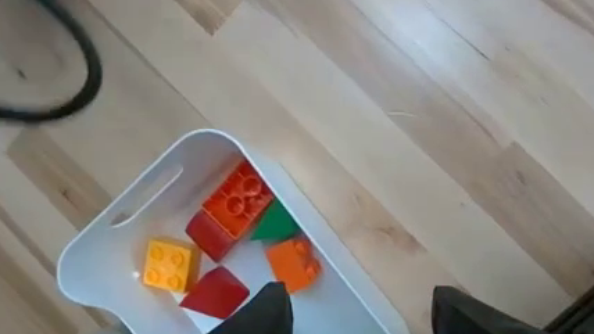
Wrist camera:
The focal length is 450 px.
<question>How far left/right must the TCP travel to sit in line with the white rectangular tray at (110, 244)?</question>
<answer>Approximately 14.8 centimetres left.</answer>
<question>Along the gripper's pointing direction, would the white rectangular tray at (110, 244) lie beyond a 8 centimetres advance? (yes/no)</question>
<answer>Yes.</answer>
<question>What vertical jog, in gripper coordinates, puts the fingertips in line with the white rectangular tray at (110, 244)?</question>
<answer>Shift 5.6 centimetres down.</answer>
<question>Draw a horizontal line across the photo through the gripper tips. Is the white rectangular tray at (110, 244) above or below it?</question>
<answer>The white rectangular tray at (110, 244) appears above the gripper tips in the photo.</answer>
